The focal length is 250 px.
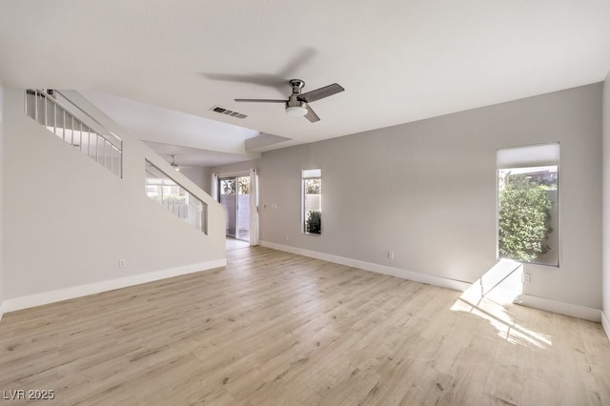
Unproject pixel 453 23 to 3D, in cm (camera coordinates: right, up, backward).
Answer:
(111, 135, -189)

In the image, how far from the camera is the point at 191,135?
568 centimetres

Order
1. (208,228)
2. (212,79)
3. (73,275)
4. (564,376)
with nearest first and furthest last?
(564,376), (212,79), (73,275), (208,228)

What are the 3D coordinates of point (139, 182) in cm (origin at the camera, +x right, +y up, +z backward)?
(-269, 33, -410)

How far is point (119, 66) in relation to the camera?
252cm

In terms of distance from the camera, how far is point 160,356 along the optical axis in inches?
87.2

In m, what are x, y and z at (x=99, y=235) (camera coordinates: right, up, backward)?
(-3.03, -0.49, -3.72)

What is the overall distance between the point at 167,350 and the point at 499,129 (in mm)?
4779

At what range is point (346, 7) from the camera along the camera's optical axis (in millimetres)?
1737

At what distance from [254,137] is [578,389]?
6.69 m

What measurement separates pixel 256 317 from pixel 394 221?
115 inches

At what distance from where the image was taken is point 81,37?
6.79 feet

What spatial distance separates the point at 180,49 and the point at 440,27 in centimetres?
217

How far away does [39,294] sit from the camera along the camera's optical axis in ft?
10.7

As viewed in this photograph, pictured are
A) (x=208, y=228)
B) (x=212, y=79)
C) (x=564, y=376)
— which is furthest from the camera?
(x=208, y=228)

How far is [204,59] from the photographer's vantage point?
2.42m

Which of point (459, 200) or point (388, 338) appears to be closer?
point (388, 338)

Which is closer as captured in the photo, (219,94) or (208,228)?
(219,94)

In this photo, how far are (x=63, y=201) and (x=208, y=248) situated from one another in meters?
2.29

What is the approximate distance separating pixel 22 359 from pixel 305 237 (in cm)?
475

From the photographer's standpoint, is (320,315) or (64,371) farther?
(320,315)

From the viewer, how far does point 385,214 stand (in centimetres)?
473

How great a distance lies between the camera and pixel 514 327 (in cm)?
279
